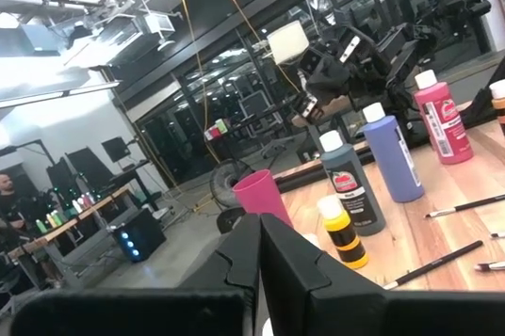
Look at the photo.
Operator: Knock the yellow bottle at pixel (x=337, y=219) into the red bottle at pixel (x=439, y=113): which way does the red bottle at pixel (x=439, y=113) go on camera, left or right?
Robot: right
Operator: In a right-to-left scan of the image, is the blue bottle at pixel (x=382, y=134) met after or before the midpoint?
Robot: before
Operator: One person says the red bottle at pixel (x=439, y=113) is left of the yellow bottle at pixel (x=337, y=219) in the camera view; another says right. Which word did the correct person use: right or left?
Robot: right
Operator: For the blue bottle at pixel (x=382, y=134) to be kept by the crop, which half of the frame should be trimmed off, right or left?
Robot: left
